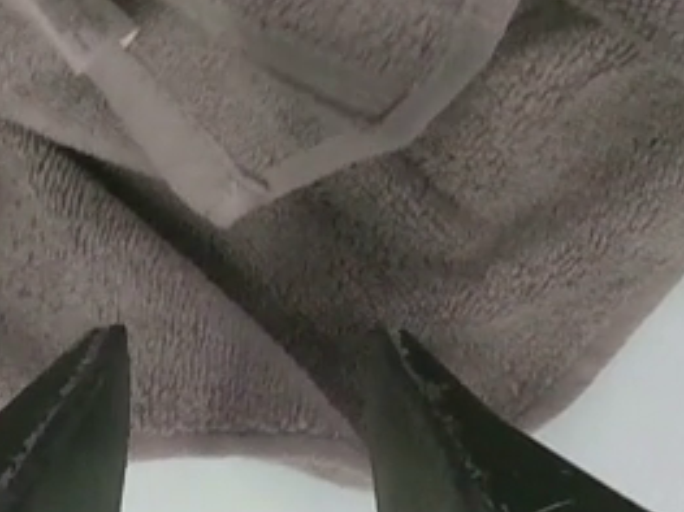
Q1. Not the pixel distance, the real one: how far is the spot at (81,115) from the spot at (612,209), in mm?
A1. 111 millimeters

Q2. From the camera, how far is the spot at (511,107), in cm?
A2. 21 centimeters

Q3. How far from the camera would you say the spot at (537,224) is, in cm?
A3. 22 centimeters

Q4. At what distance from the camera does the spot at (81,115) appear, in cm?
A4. 21 centimeters

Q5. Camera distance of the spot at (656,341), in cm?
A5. 22 centimeters

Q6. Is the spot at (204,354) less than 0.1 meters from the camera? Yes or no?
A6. no

